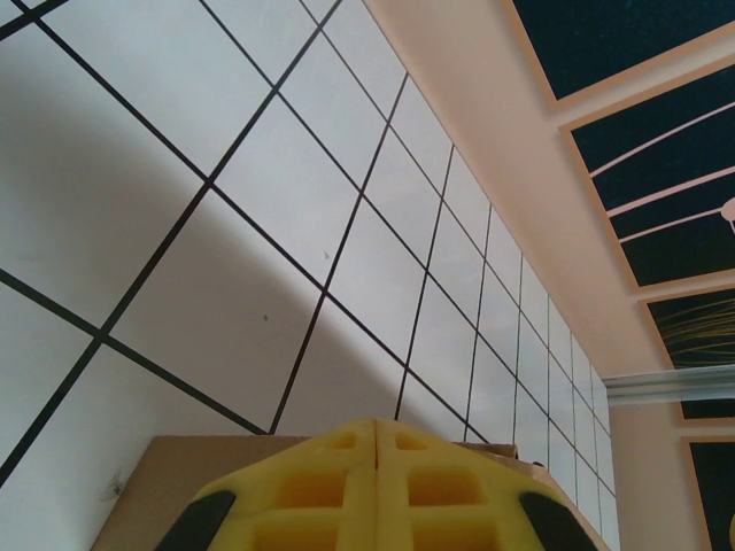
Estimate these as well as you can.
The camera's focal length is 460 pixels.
[request] Which is farther from the spot the photo was taken from, the box located at (138, 505) or pixel (490, 181)?
[reply] Pixel (490, 181).
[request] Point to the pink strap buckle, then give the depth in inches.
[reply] Pink strap buckle not found.
[request] Depth reading at pixel (558, 38)?
[reply] About 18.1 inches.
